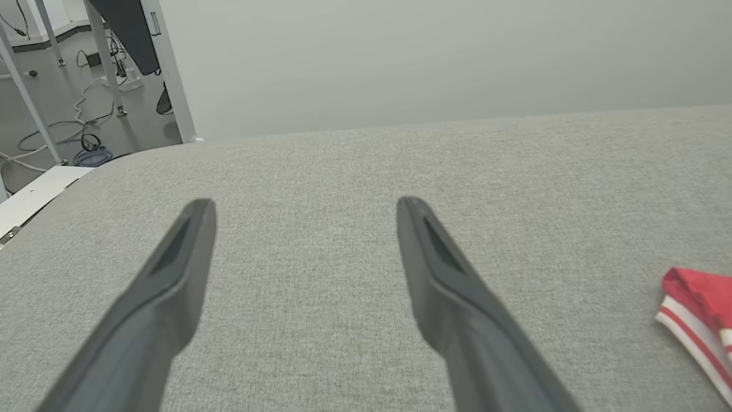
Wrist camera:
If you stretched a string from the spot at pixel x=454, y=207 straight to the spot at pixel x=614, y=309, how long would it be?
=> about 11 cm
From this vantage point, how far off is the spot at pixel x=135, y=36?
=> about 117 cm
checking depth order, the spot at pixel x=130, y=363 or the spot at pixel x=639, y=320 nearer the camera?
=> the spot at pixel x=130, y=363
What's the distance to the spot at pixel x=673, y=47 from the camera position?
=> about 66 cm
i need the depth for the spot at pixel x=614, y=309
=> about 26 cm
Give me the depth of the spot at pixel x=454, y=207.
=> about 34 cm
